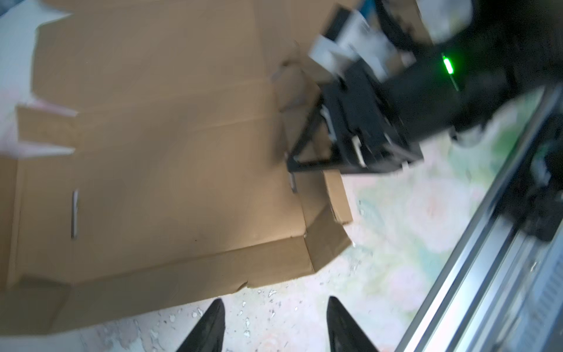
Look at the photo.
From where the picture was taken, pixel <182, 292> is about 21.5 cm away.
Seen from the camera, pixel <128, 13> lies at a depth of 31.1 cm.
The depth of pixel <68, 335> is 22.3 cm.
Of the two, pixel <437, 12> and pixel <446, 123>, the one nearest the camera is pixel <446, 123>.
